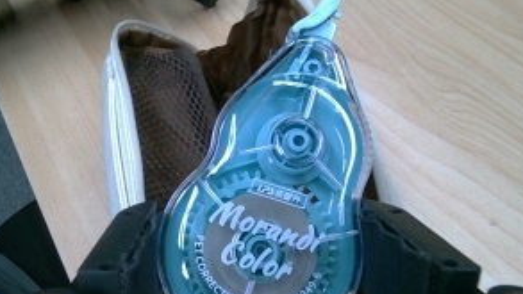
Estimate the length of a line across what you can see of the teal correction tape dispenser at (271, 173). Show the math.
True span ≈ 4.1 cm
Edges: (199, 167), (364, 182)
Span in pixels = √((364 - 199)² + (182 - 167)²) = 166 px
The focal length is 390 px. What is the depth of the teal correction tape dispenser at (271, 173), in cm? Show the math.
Depth = focal length · true span / span in pixels = 390 · 4.1 / 166 = 9.6 cm
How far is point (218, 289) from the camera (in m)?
0.093
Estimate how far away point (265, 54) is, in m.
0.227
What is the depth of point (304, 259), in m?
0.093
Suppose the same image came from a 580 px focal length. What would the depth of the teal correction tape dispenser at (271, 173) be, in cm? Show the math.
Depth = focal length · true span / span in pixels = 580 · 4.1 / 166 = 14.3 cm
